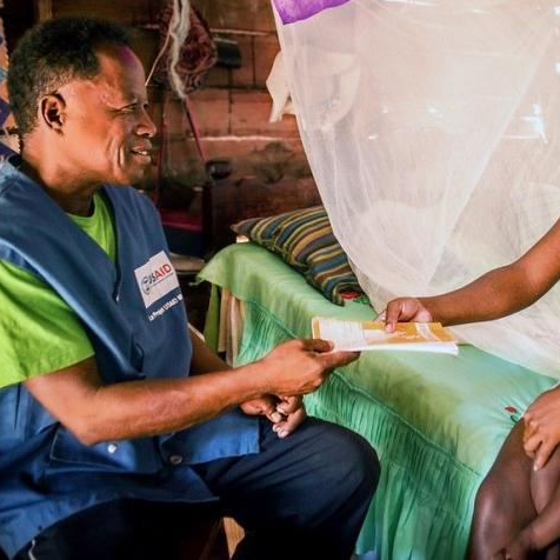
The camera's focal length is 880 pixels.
### The striped pillow at (305, 248) to point (78, 414), how far? Round it.
1.1 m

### is point (57, 319) nearer to camera compared to the striped pillow at (305, 248)
(yes/no)
yes

### Not the pixel distance, the real one: how far is point (397, 82) from point (273, 142)? Round it.
1.3 m

### Work out which of point (273, 142) and point (78, 414) is closer to the camera.
point (78, 414)

### What's the camera depth reading for point (397, 82)? Round it.
1.6 m

